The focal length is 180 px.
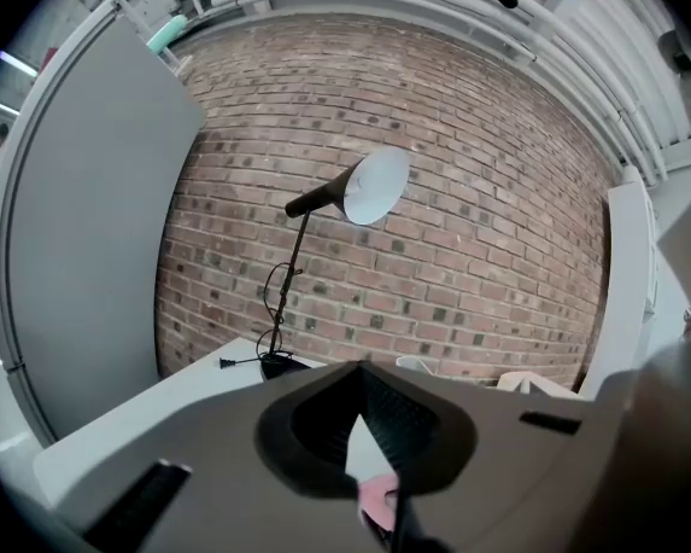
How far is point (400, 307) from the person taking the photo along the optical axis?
51.7cm

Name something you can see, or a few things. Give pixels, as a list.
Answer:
- pink cloth [378, 500]

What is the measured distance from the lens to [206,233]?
1.731 feet

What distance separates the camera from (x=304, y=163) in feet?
1.662

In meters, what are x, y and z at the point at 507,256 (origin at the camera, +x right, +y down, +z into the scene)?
(0.557, -0.068, 0.494)

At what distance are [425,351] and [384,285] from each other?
0.254 meters

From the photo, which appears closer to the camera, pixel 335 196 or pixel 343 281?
pixel 335 196

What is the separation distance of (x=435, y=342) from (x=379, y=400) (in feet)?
1.742

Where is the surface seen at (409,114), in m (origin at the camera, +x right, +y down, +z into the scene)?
(0.215, -0.568, 0.483)

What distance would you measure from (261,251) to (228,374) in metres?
0.345

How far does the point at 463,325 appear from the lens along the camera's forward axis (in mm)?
512

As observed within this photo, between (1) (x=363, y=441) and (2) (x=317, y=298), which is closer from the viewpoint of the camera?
(1) (x=363, y=441)

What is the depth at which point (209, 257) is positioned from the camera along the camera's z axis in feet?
1.741

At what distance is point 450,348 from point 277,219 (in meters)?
0.679

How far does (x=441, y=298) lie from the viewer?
1.677 feet

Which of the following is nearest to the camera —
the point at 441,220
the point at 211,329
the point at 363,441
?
the point at 363,441

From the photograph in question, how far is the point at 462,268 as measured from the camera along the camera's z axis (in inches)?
19.84

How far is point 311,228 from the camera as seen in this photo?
51.6 centimetres
